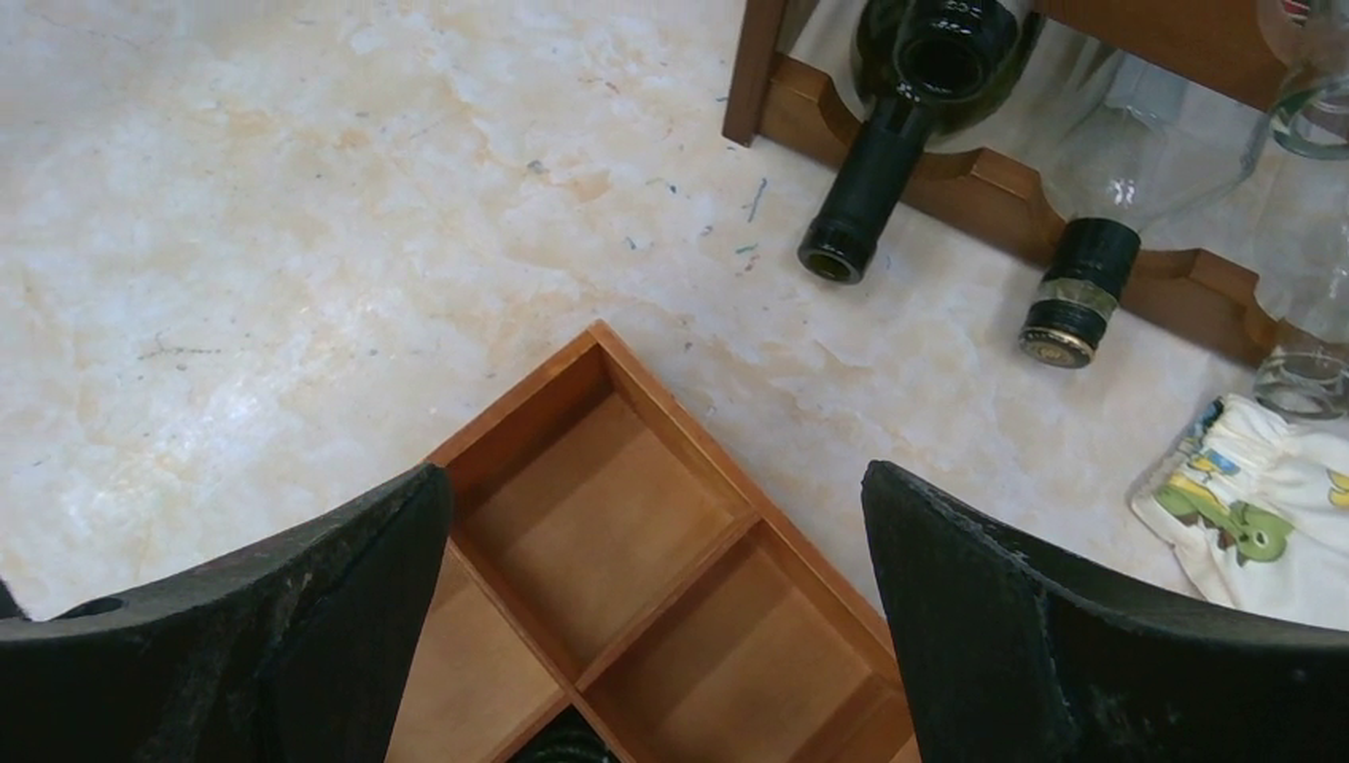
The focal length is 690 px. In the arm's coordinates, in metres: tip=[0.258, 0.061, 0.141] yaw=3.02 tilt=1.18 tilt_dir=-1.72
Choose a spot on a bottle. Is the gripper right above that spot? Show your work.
Bottle: pixel (939, 48)
Spot straight below the gripper: (639, 537)
Gap right in the picture ~ 0.070 m
Gap up in the picture ~ 0.109 m
Picture right, in the arm's axes = (cos(yaw), sin(yaw)) = (cos(3.02), sin(3.02)) = (-0.993, 0.121)
Picture up, in the arm's axes = (-sin(yaw), cos(yaw)) = (-0.121, -0.993)
Move = gap right * picture right + gap up * picture up = 0.070 * (-0.993, 0.121) + 0.109 * (-0.121, -0.993) = (-0.083, -0.100) m
Target = tip + move = (0.258, 0.061) + (-0.083, -0.100) = (0.175, -0.039) m
Distance to move = sqrt((-0.083)**2 + (-0.100)**2) = 0.130 m
Lined up (within 0.02 m)? 0.130 >= 0.02, so no
